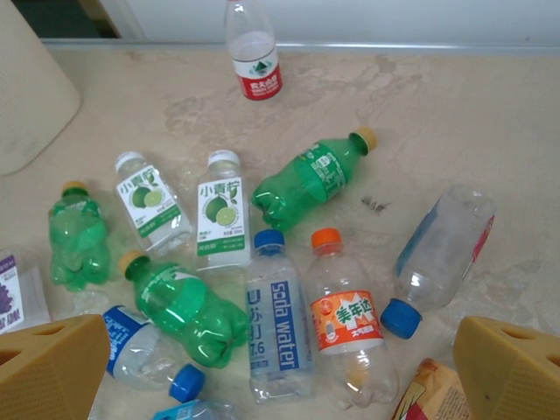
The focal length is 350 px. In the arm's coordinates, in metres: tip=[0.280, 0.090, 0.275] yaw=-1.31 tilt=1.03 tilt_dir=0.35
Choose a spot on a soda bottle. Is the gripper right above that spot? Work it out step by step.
Soda bottle: pixel (278, 328)
Spot straight below the gripper: (326, 394)
Gap right in the picture ≈ -0.034 m
Gap up in the picture ≈ 0.047 m
Picture right, in the arm's axes = (cos(yaw), sin(yaw)) = (cos(-1.31), sin(-1.31)) = (0.258, -0.966)
Picture up, in the arm's axes = (-sin(yaw), cos(yaw)) = (0.966, 0.258)
Move = gap right · picture right + gap up · picture up = -0.034 · (0.258, -0.966) + 0.047 · (0.966, 0.258) = (0.037, 0.045) m
Goal = tip + move = (0.280, 0.090) + (0.037, 0.045) = (0.317, 0.135) m
Distance to move = √(0.037² + 0.045²) = 0.058 m
Lined up (within 0.02 m)? 0.058 ≥ 0.02, so no
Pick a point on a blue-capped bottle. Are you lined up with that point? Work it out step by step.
Blue-capped bottle: pixel (442, 249)
Spot straight below the gripper: (326, 394)
Gap right in the picture ≈ 0.116 m
Gap up in the picture ≈ 0.113 m
Picture right, in the arm's axes = (cos(yaw), sin(yaw)) = (cos(-1.31), sin(-1.31)) = (0.258, -0.966)
Picture up, in the arm's axes = (-sin(yaw), cos(yaw)) = (0.966, 0.258)
Move = gap right · picture right + gap up · picture up = 0.116 · (0.258, -0.966) + 0.113 · (0.966, 0.258) = (0.139, -0.083) m
Goal = tip + move = (0.280, 0.090) + (0.139, -0.083) = (0.419, 0.007) m
Distance to move = √(0.139² + (-0.083)²) = 0.162 m
Lined up (within 0.02 m)? 0.162 ≥ 0.02, so no
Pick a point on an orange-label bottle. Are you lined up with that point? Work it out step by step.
Orange-label bottle: pixel (343, 319)
Spot straight below the gripper: (326, 394)
Gap right in the picture ≈ 0.021 m
Gap up in the picture ≈ 0.051 m
Picture right, in the arm's axes = (cos(yaw), sin(yaw)) = (cos(-1.31), sin(-1.31)) = (0.258, -0.966)
Picture up, in the arm's axes = (-sin(yaw), cos(yaw)) = (0.966, 0.258)
Move = gap right · picture right + gap up · picture up = 0.021 · (0.258, -0.966) + 0.051 · (0.966, 0.258) = (0.055, -0.007) m
Goal = tip + move = (0.280, 0.090) + (0.055, -0.007) = (0.335, 0.083) m
Distance to move = √(0.055² + (-0.007)²) = 0.055 m
Lined up (within 0.02 m)? 0.055 ≥ 0.02, so no
